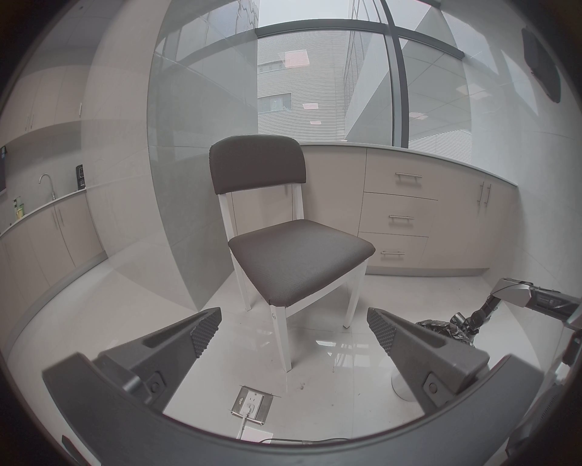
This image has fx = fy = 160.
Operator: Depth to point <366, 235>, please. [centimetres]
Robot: Close to 84.5 centimetres.
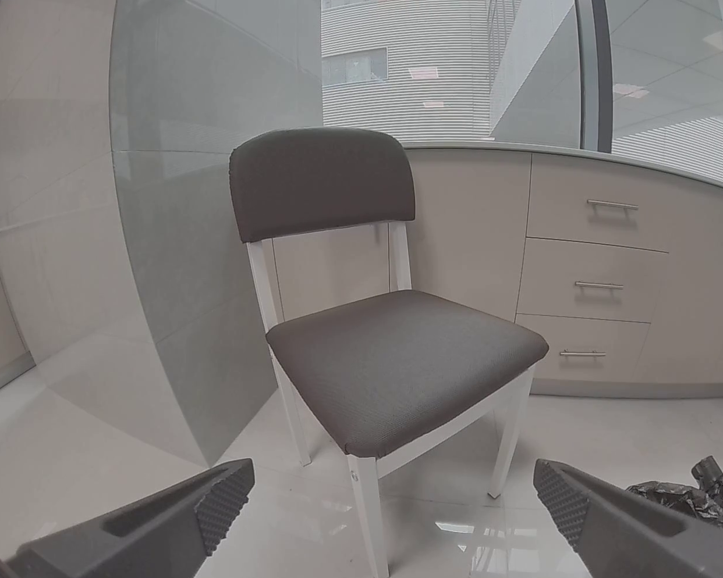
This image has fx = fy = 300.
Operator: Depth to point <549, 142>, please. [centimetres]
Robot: Close to 108.0 centimetres.
